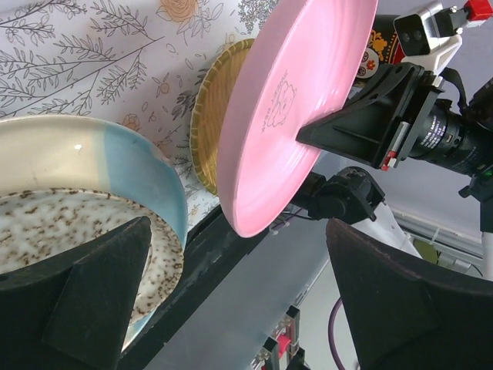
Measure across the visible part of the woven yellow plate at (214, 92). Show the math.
Actual size ≈ 12.7 cm
Edges: (198, 177), (230, 47)
Apparent size = √((230 - 198)² + (177 - 47)²) = 134 px
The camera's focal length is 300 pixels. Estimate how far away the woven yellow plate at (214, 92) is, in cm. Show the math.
Depth = focal length · actual size / apparent size = 300 · 12.7 / 134 = 28.4 cm
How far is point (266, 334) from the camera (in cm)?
74.4
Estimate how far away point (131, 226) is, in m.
0.13
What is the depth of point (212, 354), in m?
0.53
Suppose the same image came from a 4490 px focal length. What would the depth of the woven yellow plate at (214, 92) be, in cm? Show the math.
Depth = focal length · actual size / apparent size = 4490 · 12.7 / 134 = 425.5 cm
